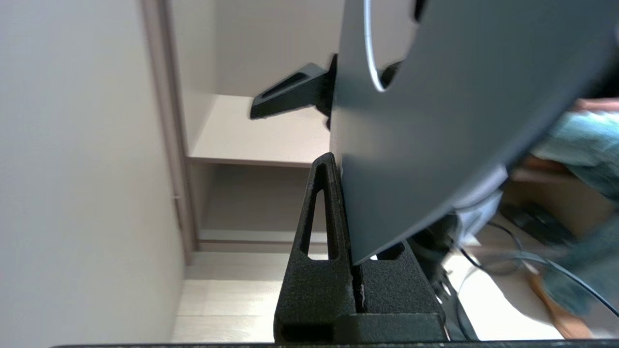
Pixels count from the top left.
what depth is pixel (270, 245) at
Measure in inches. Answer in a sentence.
The distance from the camera to pixel (270, 245) is 48.1 in.

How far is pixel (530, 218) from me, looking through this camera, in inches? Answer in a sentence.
The depth of pixel (530, 218) is 55.5 in.

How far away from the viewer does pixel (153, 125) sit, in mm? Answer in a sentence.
Pixel (153, 125) appears at a camera distance of 736 mm.

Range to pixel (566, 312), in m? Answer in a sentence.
Looking through the camera, pixel (566, 312) is about 1.063 m away.

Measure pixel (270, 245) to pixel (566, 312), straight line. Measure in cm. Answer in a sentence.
From pixel (270, 245) to pixel (566, 312) it is 106.0 cm.

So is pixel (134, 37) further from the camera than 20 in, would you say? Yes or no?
Yes.

